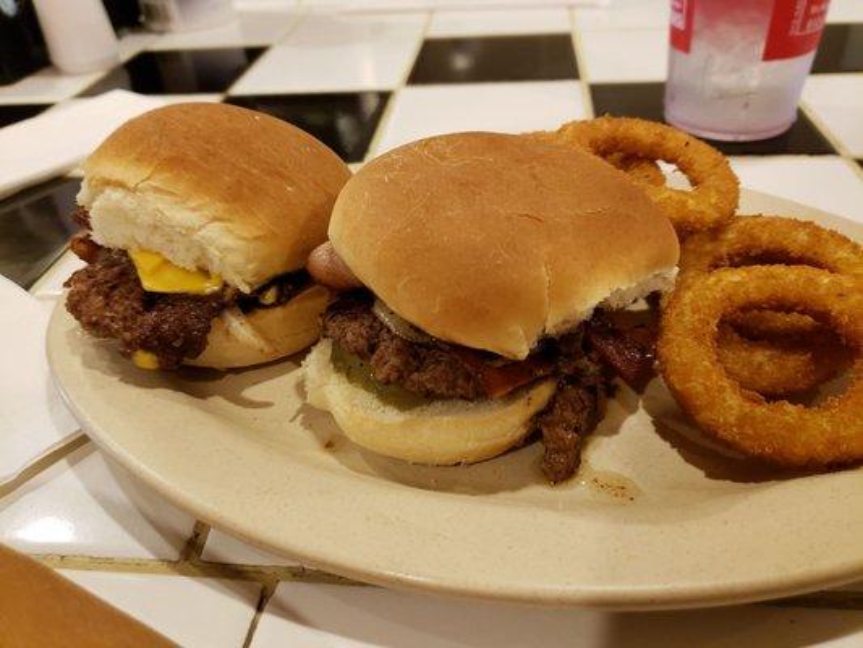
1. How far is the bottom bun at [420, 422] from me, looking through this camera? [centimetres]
32.4
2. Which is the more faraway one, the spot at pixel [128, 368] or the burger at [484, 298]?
spot at pixel [128, 368]
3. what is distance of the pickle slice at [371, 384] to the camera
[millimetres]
333
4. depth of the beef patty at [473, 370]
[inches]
12.5
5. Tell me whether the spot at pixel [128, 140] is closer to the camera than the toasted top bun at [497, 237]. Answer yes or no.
No
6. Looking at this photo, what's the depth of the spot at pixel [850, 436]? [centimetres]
30.3
